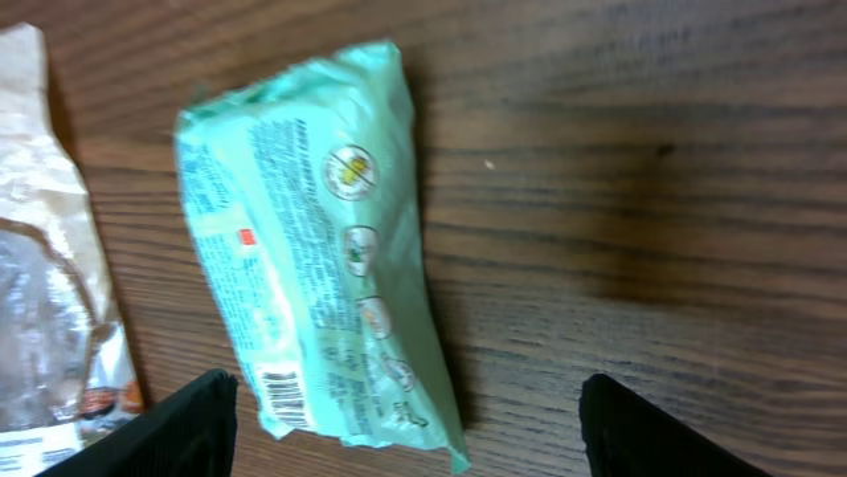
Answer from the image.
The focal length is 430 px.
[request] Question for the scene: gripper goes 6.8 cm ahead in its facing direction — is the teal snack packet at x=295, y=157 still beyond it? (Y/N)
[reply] N.
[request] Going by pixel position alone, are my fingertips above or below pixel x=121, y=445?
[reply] The fingertips appear above pixel x=121, y=445 in the picture.
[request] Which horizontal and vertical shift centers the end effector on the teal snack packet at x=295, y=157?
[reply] Approximately 3.1 cm left and 4.5 cm up.
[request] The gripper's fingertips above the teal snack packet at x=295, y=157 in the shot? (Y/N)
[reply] N.
